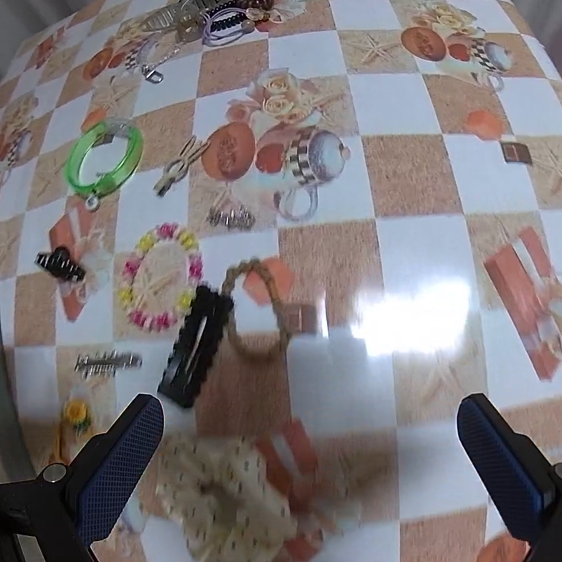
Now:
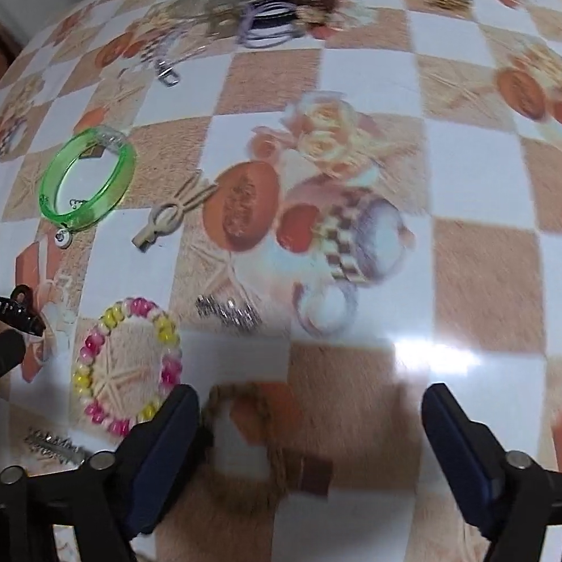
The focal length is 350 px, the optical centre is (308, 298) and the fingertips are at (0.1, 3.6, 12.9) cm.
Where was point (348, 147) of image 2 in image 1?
[296, 103]
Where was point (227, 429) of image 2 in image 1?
[241, 297]
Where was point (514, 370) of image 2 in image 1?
[438, 224]
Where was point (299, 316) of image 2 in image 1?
[280, 211]
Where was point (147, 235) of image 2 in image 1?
[164, 182]
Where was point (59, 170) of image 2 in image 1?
[79, 156]
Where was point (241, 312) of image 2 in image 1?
[240, 217]
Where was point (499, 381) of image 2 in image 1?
[429, 233]
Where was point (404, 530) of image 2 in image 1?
[387, 358]
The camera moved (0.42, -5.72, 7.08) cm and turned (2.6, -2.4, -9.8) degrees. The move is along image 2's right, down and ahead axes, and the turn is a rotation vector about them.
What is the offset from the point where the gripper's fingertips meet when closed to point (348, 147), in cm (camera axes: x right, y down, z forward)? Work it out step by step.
In image 1: (296, 103)
Lens distortion: too large to triangulate
Depth ≈ 17.7 cm
Right of the camera ≈ 2.2 cm
Down from the camera ≈ -8.2 cm
From the fingertips = (right, down, depth) - fingertips = (2.2, -8.2, 17.7) - (0.1, 3.6, 12.9) = (2.1, -11.8, 4.8) cm
Between the fingers? no
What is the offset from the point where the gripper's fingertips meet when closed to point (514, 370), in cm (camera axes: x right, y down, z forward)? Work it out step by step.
In image 1: (438, 224)
Lens distortion: too large to triangulate
Depth ≈ 14.4 cm
Right of the camera ≈ 9.8 cm
Down from the camera ≈ 3.5 cm
From the fingertips = (right, down, depth) - fingertips = (9.8, 3.5, 14.4) - (0.1, 3.6, 12.9) = (9.7, -0.1, 1.5) cm
Between the fingers? no
